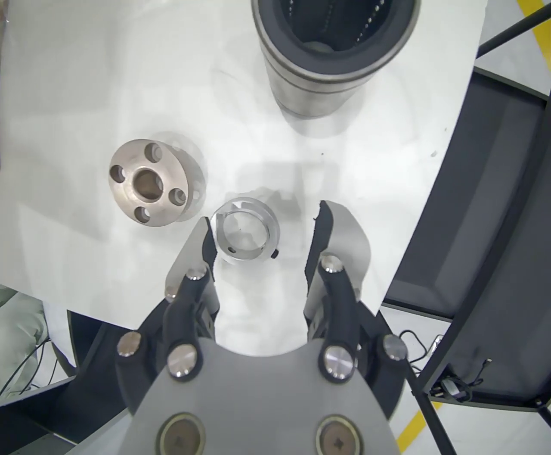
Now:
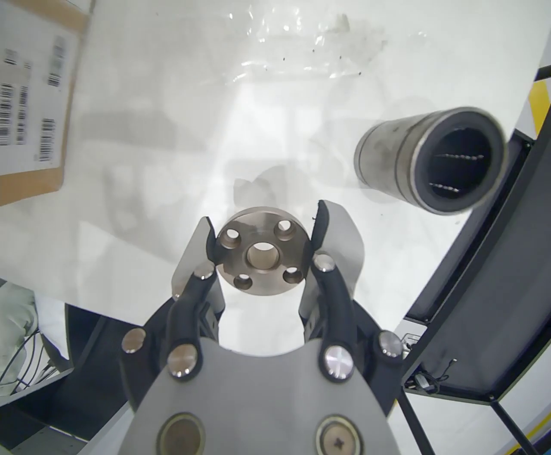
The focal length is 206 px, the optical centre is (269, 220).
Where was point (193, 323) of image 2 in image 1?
on the gripper
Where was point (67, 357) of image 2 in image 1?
[74, 365]
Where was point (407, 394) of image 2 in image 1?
[433, 402]
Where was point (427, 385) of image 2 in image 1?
[457, 391]
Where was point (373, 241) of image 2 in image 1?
[322, 193]
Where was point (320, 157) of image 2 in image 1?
[231, 89]
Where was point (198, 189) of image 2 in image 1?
[108, 152]
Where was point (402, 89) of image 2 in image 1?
out of view
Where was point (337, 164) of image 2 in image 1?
[253, 95]
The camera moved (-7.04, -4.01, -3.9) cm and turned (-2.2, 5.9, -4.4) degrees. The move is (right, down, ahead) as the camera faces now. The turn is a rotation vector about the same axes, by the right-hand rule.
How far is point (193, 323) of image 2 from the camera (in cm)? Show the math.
Match in image 1: it moves with the camera, so can't triangulate
Depth by eye ~ 6.9 cm
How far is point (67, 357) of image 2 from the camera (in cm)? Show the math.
Match in image 1: (74, 365)
Lens distortion: too large to triangulate
Depth by eye ~ 55.7 cm
